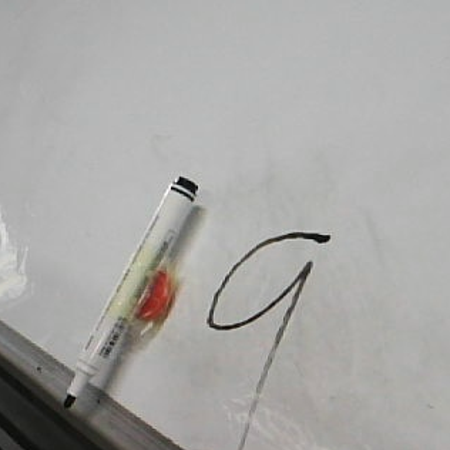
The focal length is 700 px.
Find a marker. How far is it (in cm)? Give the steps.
Pixel: (173, 212)
Opposite edges: (73, 402), (188, 181)
Size in pixels = √((188 − 73)² + (402 − 181)²) = 249 px
Real size ≈ 13.5 cm
Distance = focal length × real size ÷ size in pixels = 700 × 13.5 ÷ 249 = 38.0 cm
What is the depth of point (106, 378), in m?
0.398
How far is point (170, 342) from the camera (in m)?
0.371
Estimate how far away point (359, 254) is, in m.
0.309
